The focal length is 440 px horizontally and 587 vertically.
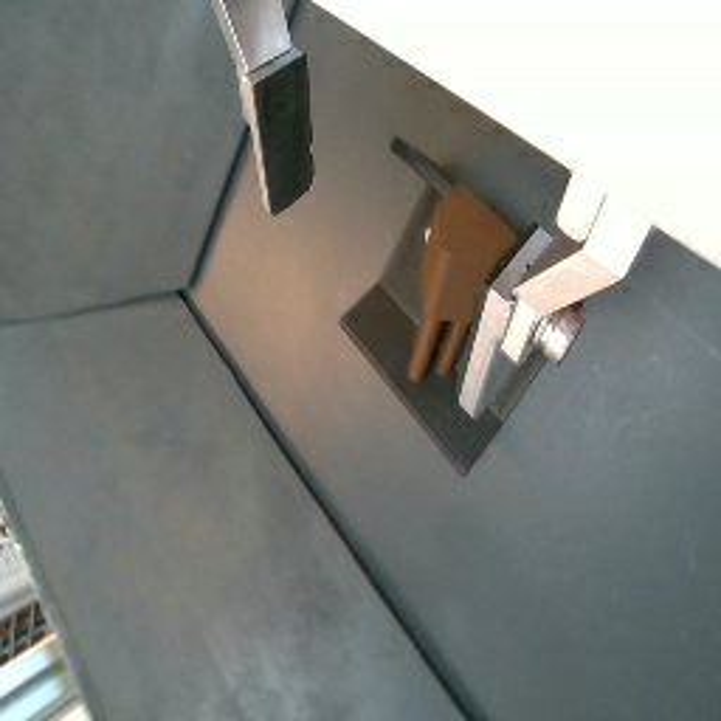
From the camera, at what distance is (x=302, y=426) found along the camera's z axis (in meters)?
0.394

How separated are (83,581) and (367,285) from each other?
29.6 cm

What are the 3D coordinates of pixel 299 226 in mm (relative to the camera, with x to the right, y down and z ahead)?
(-45, -86, 377)

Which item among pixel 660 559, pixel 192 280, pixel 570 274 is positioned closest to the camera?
pixel 570 274

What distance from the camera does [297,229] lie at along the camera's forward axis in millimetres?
379

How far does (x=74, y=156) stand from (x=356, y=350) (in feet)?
0.930

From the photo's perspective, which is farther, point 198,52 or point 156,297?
point 156,297

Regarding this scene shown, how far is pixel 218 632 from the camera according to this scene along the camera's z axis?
0.345 m

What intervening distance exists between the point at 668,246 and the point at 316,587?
0.300 metres

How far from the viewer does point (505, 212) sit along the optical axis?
0.290 meters

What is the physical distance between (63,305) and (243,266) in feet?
0.645

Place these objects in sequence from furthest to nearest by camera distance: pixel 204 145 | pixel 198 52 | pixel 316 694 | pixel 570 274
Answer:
pixel 204 145, pixel 198 52, pixel 316 694, pixel 570 274

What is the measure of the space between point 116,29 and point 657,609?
0.496 m

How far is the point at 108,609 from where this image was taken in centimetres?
35.1

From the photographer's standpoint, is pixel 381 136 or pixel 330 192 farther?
pixel 330 192

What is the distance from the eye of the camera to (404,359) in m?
0.310

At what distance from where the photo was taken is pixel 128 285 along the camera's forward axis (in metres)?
0.441

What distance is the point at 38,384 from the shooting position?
16.55 inches

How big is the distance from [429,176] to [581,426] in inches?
5.99

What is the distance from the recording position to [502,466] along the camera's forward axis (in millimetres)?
305

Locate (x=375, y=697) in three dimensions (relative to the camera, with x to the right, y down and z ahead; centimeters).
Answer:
(1.8, 19.1, 32.9)

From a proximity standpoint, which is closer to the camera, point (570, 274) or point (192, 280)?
point (570, 274)

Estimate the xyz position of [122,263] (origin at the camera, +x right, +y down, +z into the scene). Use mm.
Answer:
(-227, -72, 431)
